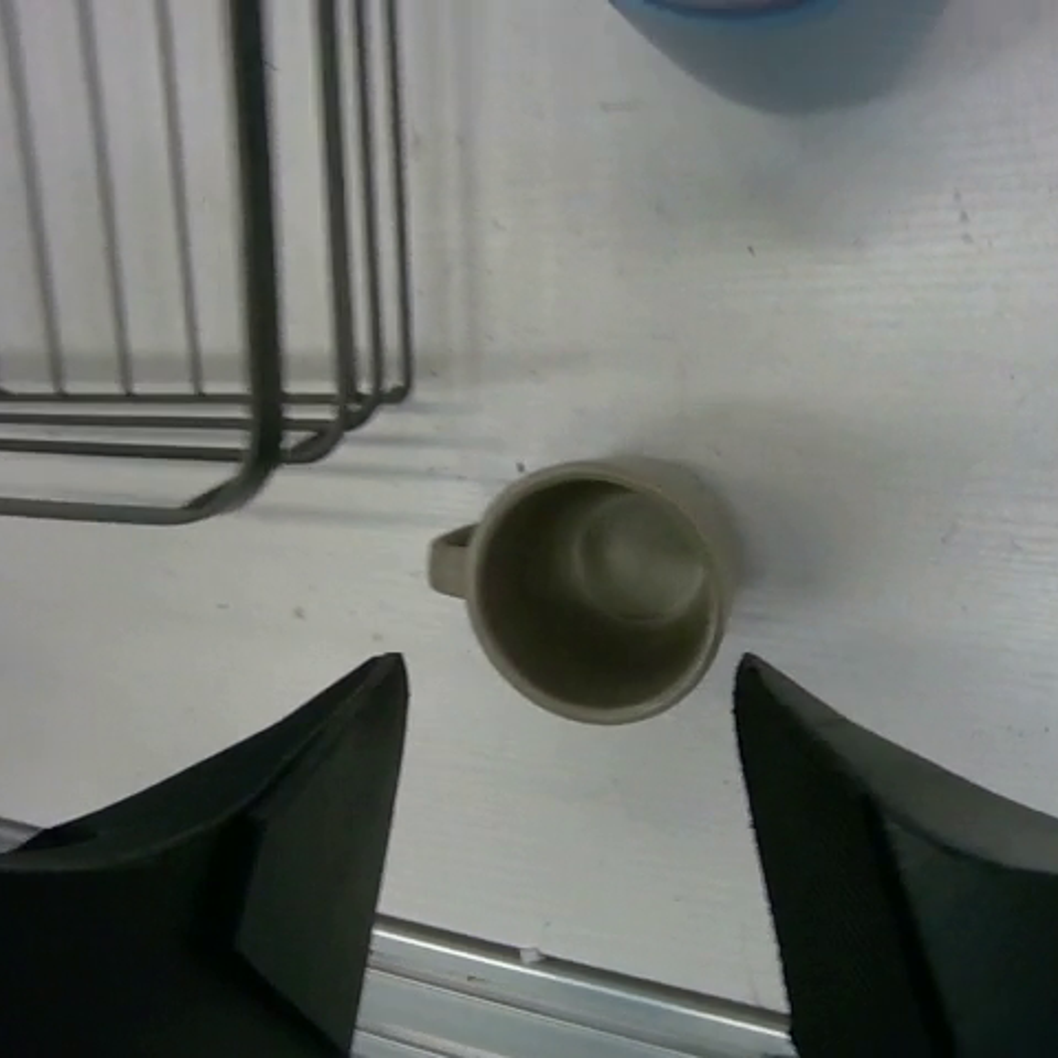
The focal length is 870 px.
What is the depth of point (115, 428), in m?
0.317
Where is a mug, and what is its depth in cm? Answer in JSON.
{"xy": [591, 574], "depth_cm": 26.2}
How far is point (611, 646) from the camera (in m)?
0.248
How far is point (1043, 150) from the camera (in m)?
0.205
